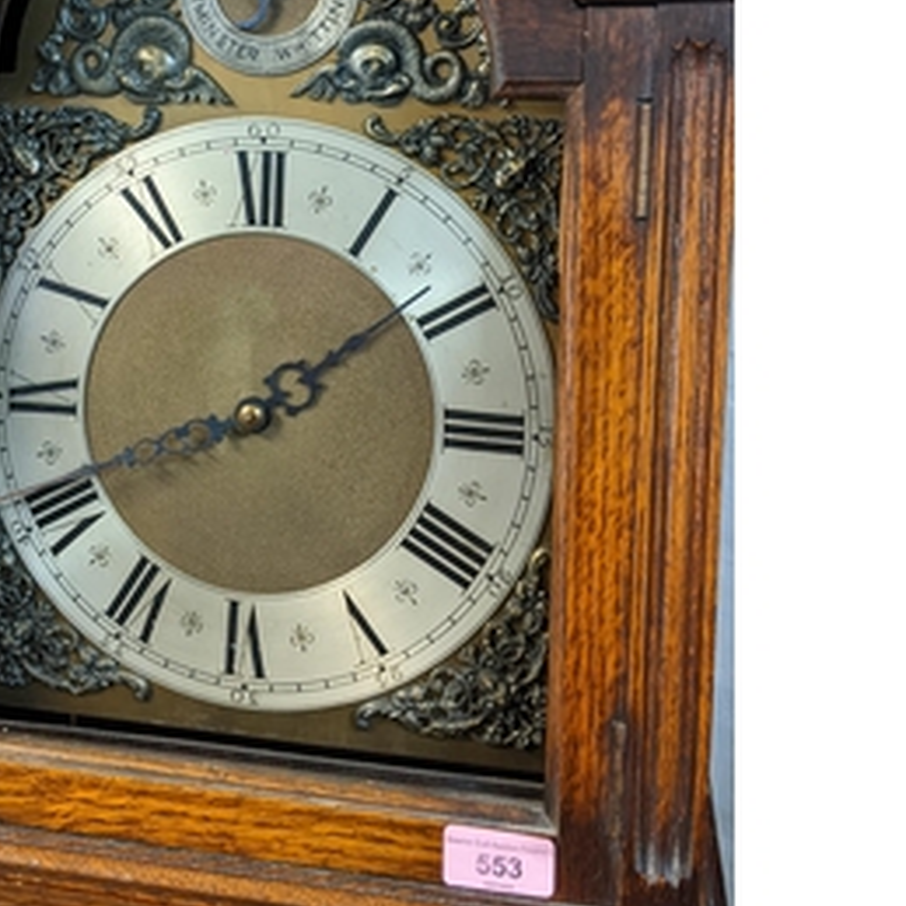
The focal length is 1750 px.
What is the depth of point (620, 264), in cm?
69.6
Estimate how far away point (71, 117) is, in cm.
78.0
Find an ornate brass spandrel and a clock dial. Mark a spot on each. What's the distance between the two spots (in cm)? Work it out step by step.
Ornate brass spandrel: pixel (134, 12), depth ~ 77.8 cm
Clock dial: pixel (267, 414), depth ~ 74.7 cm
Difference across the image ~ 18.5 cm
Depth difference = 77.8 - 74.7 = 3.1 cm
Distance = sqrt(difference across the image**2 + depth difference**2) = sqrt(18.5**2 + 3.1**2) = 18.8 cm
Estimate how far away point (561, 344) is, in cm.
71.0
